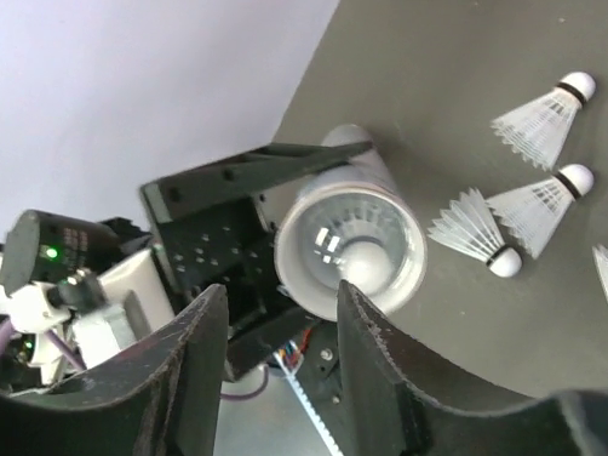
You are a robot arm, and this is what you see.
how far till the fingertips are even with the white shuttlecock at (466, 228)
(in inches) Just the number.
7.5

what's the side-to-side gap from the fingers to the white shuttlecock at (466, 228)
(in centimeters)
15.7 to the right

